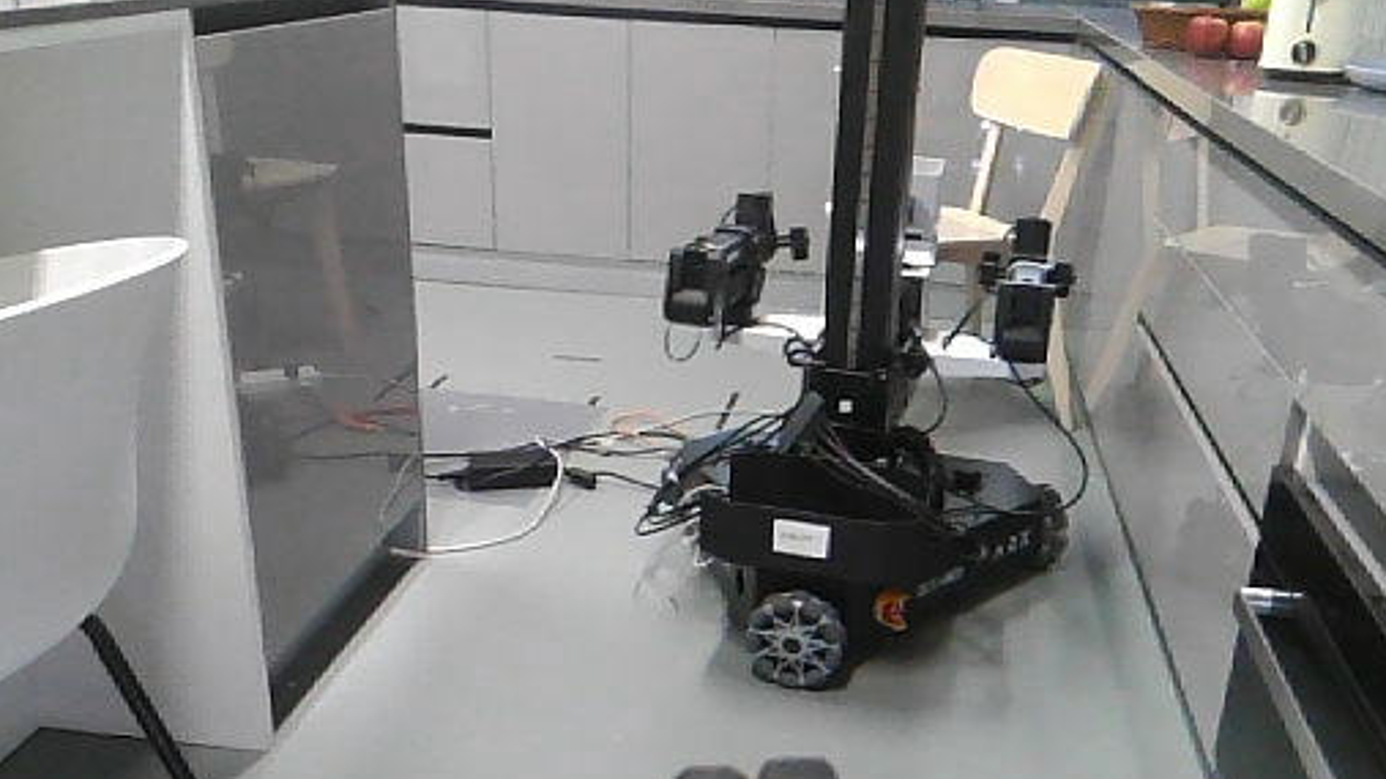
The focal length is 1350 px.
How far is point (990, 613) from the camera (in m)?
2.21
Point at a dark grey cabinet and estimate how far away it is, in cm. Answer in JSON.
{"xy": [302, 332], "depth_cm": 176.9}
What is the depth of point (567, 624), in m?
2.13
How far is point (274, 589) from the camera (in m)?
1.77
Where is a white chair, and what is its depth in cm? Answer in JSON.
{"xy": [31, 444], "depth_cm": 95.9}
